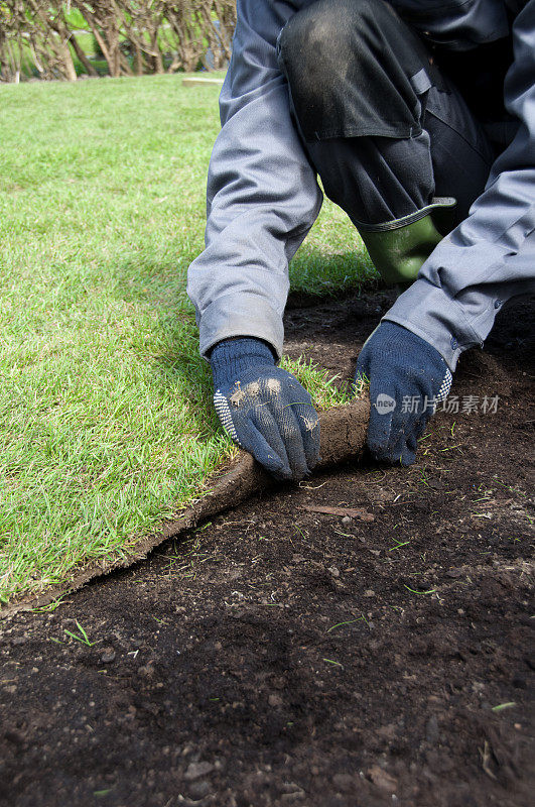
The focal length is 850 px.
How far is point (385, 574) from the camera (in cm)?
85.8
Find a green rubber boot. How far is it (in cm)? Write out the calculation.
Pixel: (408, 240)
Edges: (375, 265), (455, 204)
Apparent size = √((455 − 375)² + (265 − 204)²) = 101 px
Real size ≈ 13.9 cm
Depth = focal length × real size ÷ apparent size = 850 × 13.9 ÷ 101 = 117.0 cm
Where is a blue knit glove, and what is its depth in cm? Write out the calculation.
Pixel: (264, 408)
Edges: (223, 341), (306, 473)
Apparent size = √((306 − 223)² + (473 − 341)²) = 156 px
Real size ≈ 17.5 cm
Depth = focal length × real size ÷ apparent size = 850 × 17.5 ÷ 156 = 95.4 cm
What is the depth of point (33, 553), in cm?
87.8
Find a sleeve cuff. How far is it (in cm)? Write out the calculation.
Pixel: (434, 320)
Edges: (402, 294), (469, 347)
Apparent size = √((469 − 402)² + (347 − 294)²) = 85 px
Real size ≈ 10.3 cm
Depth = focal length × real size ÷ apparent size = 850 × 10.3 ÷ 85 = 103.0 cm
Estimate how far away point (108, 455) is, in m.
1.002
